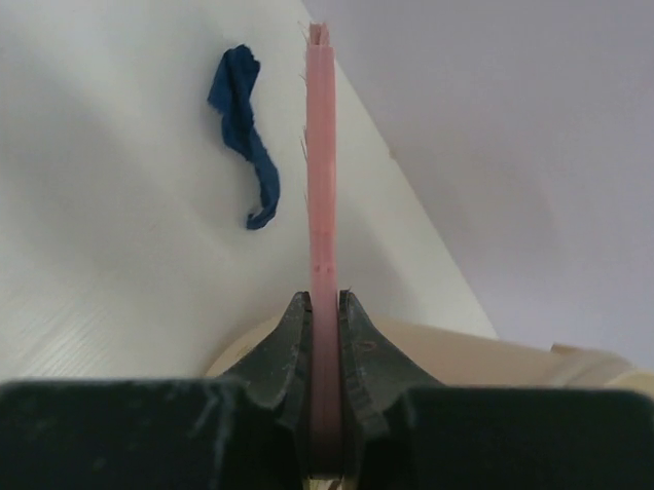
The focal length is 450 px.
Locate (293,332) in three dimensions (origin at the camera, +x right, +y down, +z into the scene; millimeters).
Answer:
(-8, 21, 105)

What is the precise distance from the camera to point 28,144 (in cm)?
25.1

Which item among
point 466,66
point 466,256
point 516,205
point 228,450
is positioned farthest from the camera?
point 466,256

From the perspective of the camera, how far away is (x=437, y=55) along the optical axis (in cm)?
33.6

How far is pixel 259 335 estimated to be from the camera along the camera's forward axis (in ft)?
1.131

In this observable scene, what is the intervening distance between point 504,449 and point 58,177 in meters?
0.293

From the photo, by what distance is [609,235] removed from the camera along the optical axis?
359 millimetres

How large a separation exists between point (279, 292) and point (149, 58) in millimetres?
193

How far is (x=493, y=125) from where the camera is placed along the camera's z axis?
0.350 m

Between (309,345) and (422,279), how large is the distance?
385 mm

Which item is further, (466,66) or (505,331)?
(505,331)

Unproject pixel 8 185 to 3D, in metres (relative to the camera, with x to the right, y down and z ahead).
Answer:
(-0.179, -0.034, 0.247)

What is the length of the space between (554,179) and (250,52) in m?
0.255

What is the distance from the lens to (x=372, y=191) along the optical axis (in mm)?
421

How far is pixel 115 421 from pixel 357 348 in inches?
2.62

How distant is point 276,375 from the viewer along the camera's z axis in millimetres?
80

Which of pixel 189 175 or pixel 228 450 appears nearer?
pixel 228 450

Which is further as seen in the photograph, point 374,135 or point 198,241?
point 374,135

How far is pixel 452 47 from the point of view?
1.065 feet

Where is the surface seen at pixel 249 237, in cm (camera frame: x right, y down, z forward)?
(-6.0, -0.6, 34.2)

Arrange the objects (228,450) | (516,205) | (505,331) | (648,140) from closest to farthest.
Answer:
(228,450), (648,140), (516,205), (505,331)

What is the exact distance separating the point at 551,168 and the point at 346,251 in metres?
0.183

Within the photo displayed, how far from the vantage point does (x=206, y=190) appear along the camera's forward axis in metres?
0.318
